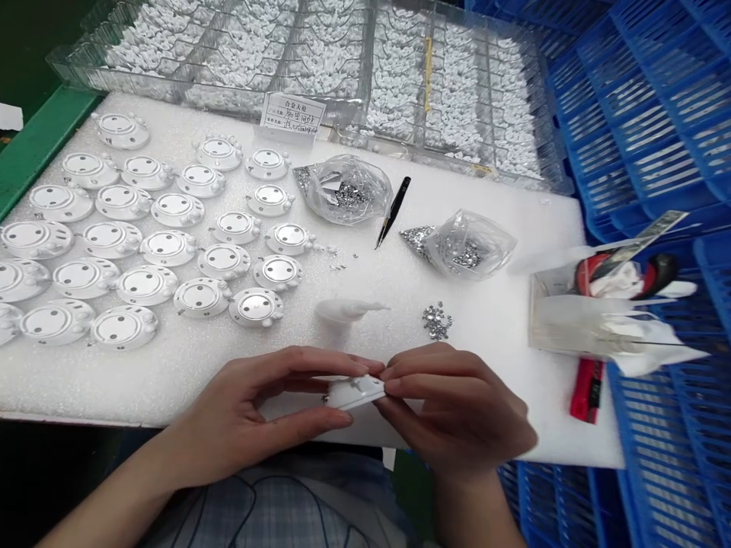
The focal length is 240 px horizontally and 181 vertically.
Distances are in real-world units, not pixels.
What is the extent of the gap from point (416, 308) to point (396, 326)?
32mm

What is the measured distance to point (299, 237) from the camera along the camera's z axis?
21.1 cm

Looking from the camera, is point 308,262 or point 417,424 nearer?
point 417,424

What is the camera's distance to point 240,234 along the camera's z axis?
19.5cm

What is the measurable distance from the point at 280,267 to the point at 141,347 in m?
0.135

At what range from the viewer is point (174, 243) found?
165 mm

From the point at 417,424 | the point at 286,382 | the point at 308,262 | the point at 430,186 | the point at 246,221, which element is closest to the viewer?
the point at 417,424

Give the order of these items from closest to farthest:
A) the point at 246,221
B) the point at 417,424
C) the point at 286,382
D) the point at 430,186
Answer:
1. the point at 417,424
2. the point at 286,382
3. the point at 246,221
4. the point at 430,186

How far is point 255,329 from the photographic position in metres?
0.187

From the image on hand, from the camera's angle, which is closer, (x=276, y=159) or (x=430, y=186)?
(x=276, y=159)

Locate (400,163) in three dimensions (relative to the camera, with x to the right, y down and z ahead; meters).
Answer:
(0.039, -0.176, 0.311)

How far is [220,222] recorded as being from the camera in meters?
0.186

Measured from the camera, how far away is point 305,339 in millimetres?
201

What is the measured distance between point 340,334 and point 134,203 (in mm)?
230

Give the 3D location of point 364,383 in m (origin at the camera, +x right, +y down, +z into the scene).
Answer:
(-0.001, 0.079, 0.136)

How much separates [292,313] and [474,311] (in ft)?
0.605

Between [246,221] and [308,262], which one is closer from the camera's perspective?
[246,221]

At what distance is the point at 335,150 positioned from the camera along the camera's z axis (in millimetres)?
280

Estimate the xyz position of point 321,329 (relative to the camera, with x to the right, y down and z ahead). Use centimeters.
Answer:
(-3.9, 6.5, 20.9)

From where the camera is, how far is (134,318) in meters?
0.140

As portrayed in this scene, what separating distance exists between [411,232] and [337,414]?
220 mm

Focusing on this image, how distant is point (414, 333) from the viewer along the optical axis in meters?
0.241

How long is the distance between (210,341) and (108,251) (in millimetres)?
125
